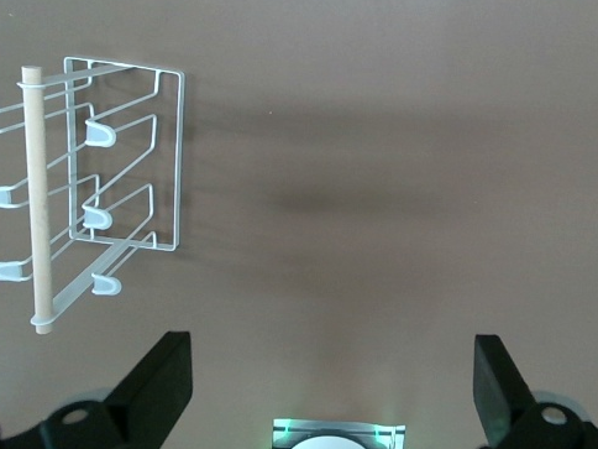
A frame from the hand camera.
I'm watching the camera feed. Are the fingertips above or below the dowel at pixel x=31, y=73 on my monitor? below
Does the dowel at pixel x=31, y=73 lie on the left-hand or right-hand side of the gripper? left
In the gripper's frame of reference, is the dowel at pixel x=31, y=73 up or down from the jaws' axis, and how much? 0.112m up
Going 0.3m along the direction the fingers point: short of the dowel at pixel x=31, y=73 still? no
